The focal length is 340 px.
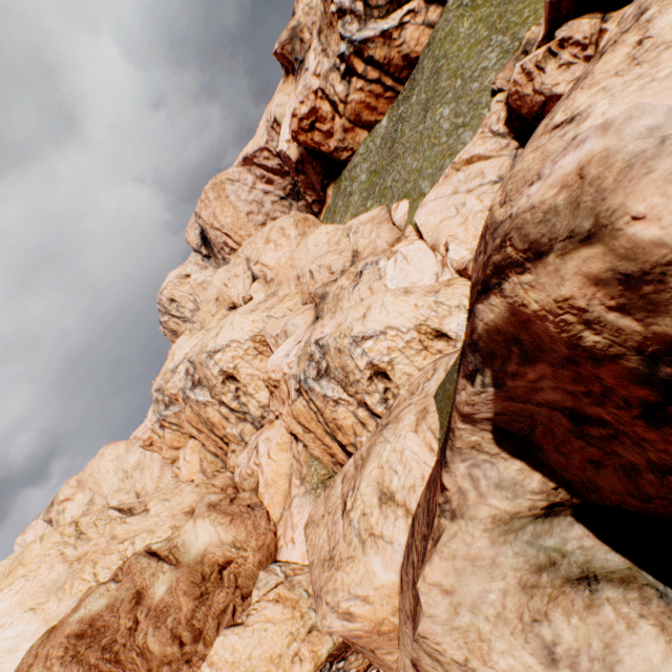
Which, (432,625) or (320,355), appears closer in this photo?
(432,625)

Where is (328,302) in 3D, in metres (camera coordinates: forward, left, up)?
(31.94, 0.75, 3.14)

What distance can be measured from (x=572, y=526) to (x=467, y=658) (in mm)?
1174

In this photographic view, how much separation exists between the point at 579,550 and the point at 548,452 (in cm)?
96

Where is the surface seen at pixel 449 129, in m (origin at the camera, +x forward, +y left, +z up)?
(30.50, -10.34, 18.73)

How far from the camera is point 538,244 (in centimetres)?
133

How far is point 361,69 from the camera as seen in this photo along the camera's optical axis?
1720 inches

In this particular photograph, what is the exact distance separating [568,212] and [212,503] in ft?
110

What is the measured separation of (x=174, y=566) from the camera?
22.4 m

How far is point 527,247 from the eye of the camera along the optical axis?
1.39m

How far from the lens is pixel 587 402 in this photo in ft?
5.82

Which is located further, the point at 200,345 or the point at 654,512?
the point at 200,345

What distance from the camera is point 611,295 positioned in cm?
109

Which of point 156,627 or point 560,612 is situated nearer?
point 560,612

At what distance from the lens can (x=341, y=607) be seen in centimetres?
512

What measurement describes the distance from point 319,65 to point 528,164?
191 feet

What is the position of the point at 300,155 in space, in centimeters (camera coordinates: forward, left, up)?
(6078, 636, 3257)

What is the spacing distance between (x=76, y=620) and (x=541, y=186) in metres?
28.1

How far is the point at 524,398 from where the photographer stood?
2123 millimetres

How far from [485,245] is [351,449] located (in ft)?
74.9

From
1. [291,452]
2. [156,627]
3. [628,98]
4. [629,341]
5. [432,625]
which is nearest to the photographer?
[629,341]

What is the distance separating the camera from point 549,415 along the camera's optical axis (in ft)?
6.98

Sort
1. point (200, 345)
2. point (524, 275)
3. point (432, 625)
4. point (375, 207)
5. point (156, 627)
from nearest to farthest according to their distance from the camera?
1. point (524, 275)
2. point (432, 625)
3. point (156, 627)
4. point (375, 207)
5. point (200, 345)
